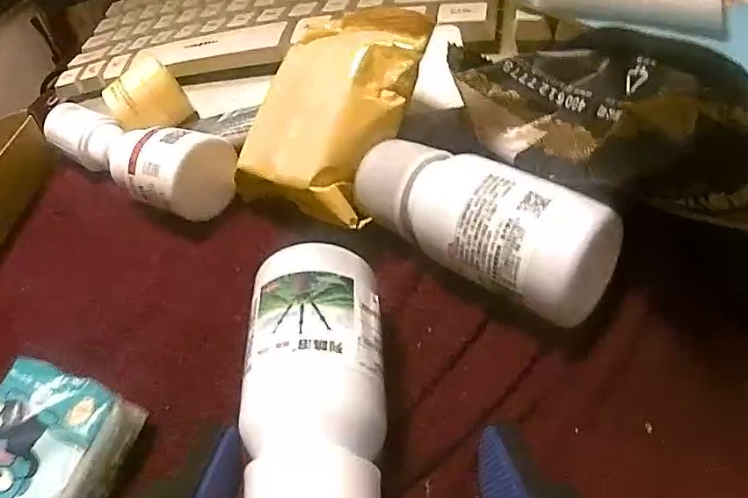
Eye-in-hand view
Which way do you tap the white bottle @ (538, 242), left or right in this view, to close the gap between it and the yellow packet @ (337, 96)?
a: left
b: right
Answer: a
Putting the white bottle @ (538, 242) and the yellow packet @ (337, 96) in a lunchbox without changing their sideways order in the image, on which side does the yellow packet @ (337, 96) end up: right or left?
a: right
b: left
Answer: b
